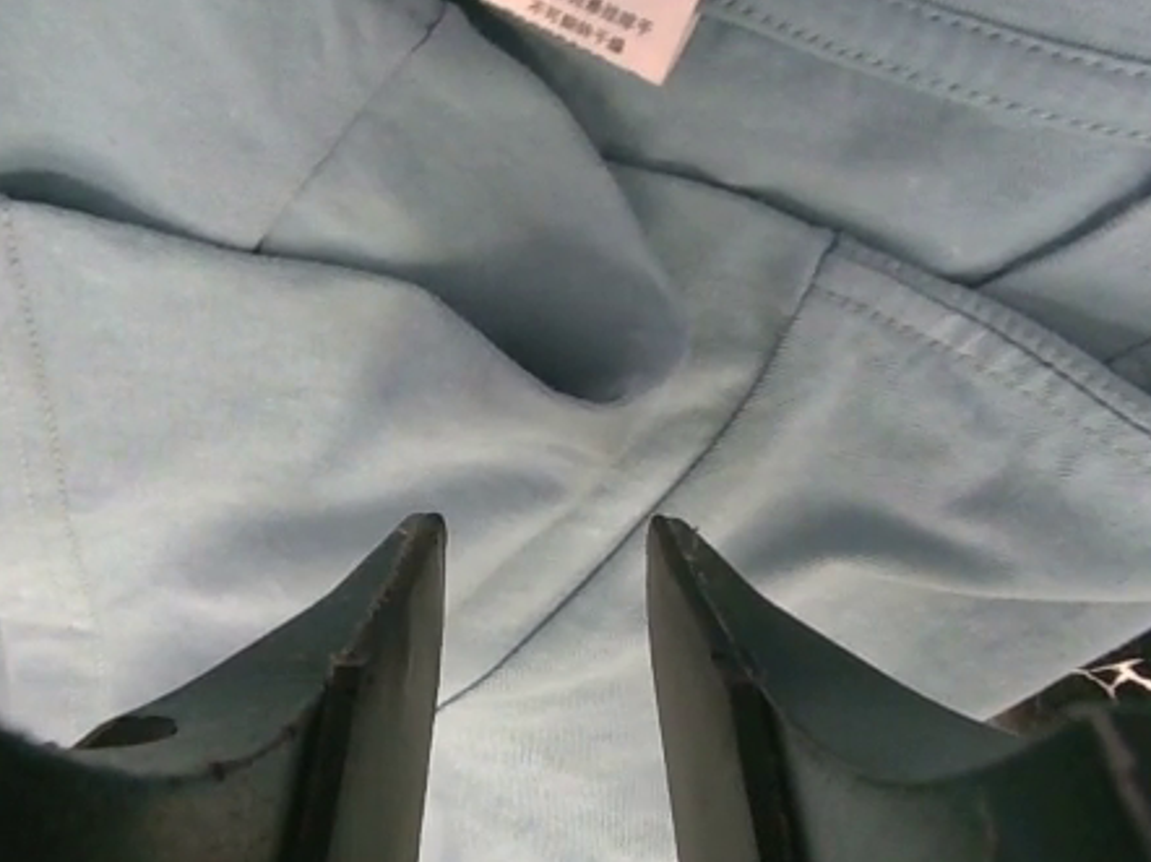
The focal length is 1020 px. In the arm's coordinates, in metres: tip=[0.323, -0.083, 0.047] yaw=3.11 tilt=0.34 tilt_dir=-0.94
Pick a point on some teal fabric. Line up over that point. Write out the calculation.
Teal fabric: pixel (165, 248)
Where the gripper would land: (579, 430)
Offset right in the picture ≈ -0.068 m
Offset up in the picture ≈ 0.029 m
Picture right, in the arm's axes = (cos(yaw), sin(yaw)) = (cos(3.11), sin(3.11)) = (-1.000, 0.032)
Picture up, in the arm's axes = (-sin(yaw), cos(yaw)) = (-0.032, -1.000)
Move = offset right * picture right + offset up * picture up = -0.068 * (-1.000, 0.032) + 0.029 * (-0.032, -1.000) = (0.067, -0.031) m
Goal = tip + move = (0.323, -0.083) + (0.067, -0.031) = (0.390, -0.114) m
Length of the move = sqrt(0.067^2 + (-0.031)^2) = 0.074 m
Lined up before moving (within 0.02 m)? 0.074 >= 0.02, so no
